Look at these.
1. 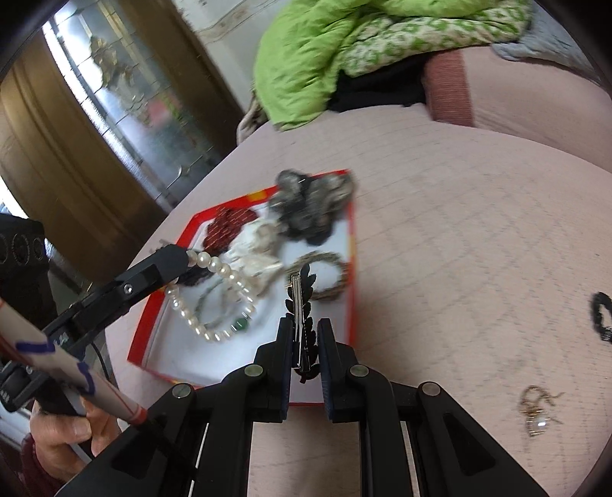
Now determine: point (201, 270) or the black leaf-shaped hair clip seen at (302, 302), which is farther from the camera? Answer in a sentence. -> Comparing how far point (201, 270) and the black leaf-shaped hair clip seen at (302, 302) are from the camera, the farther is point (201, 270).
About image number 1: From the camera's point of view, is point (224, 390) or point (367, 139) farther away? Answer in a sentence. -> Between point (367, 139) and point (224, 390), the object deeper in the scene is point (367, 139).
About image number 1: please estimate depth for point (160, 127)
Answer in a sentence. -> The distance from the camera to point (160, 127) is 70.1cm.
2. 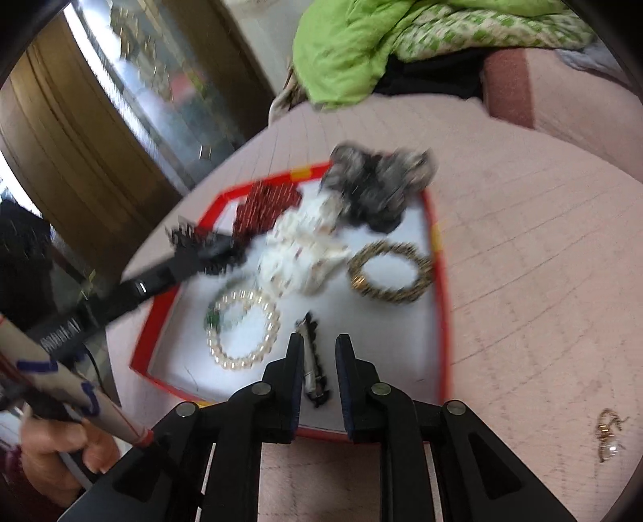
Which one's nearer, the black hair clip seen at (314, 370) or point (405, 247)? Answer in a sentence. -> In the comparison between the black hair clip seen at (314, 370) and point (405, 247), the closer to the camera is the black hair clip seen at (314, 370).
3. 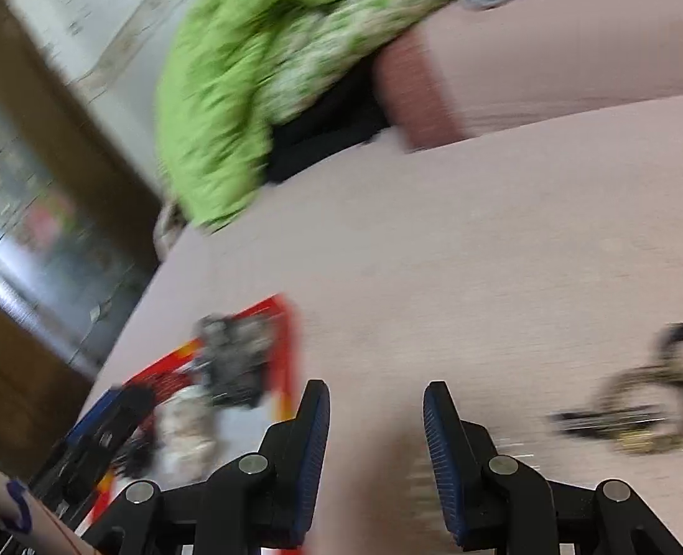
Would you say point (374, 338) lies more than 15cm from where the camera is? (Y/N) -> Y
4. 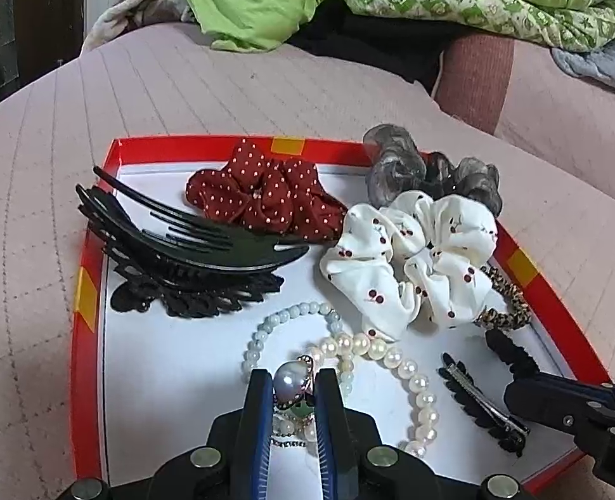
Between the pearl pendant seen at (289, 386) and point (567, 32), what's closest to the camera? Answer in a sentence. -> Depth-wise, of the pearl pendant seen at (289, 386) and point (567, 32), the nearer is the pearl pendant seen at (289, 386).
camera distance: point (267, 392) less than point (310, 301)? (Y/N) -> Y
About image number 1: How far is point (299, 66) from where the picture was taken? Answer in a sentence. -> The distance from the camera to point (299, 66) is 41.3cm.
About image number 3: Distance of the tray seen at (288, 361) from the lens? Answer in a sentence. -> The tray seen at (288, 361) is at a depth of 31.5cm.
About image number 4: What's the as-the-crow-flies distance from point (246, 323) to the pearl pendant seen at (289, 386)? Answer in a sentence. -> The pearl pendant seen at (289, 386) lies at a distance from point (246, 323) of about 6.3cm.
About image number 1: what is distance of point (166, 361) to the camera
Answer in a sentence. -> From where the picture was taken, point (166, 361) is about 22.6cm away.
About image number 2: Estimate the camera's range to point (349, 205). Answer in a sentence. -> The distance between the camera and point (349, 205) comes out to 19.6cm.
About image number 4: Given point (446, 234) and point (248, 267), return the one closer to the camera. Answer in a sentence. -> Between point (248, 267) and point (446, 234), the nearer to the camera turns out to be point (248, 267).
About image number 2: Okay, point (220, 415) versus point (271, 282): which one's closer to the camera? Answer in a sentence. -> Of point (220, 415) and point (271, 282), the shallower in depth is point (220, 415).
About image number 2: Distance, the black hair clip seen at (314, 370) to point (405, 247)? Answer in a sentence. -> The distance of the black hair clip seen at (314, 370) from point (405, 247) is about 11.5cm.
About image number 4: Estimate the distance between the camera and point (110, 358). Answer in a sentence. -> In camera coordinates, point (110, 358) has a depth of 15.1cm.
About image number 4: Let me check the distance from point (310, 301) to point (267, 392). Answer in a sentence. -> Going straight from point (310, 301) to point (267, 392) covers 9.8cm.
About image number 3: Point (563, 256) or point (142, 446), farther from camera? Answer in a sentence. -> Of point (563, 256) and point (142, 446), the one farther from the camera is point (142, 446).
